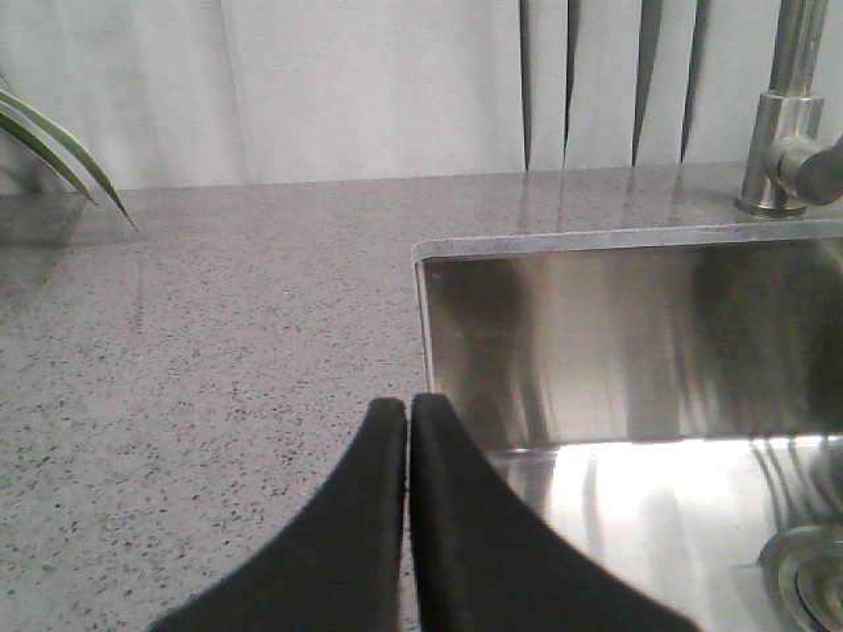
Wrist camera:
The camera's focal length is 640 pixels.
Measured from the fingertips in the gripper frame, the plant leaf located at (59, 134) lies 23.1 centimeters left, 1.0 centimeters up and 35.3 centimeters forward.
